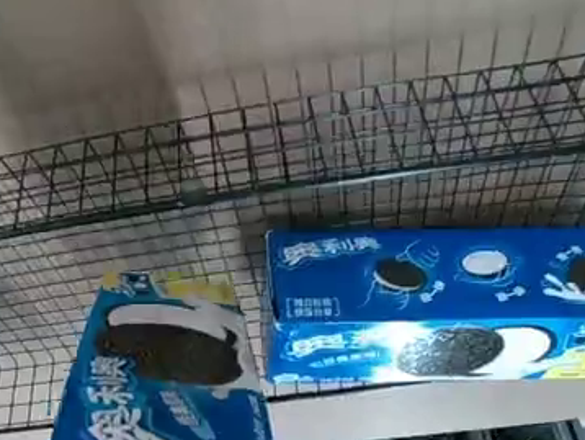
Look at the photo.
- How far does the spot at pixel (419,61) lie from the point of view of this shot? A rough figure will do.
- 256 mm
- How much farther away does the glossy blue cookie box at (463,300) sit than the spot at pixel (18,59)? A rough figure will do.
- 64 mm
- Is it the spot at pixel (350,377) or the spot at pixel (61,152) that's farther from the camera?
- The spot at pixel (350,377)
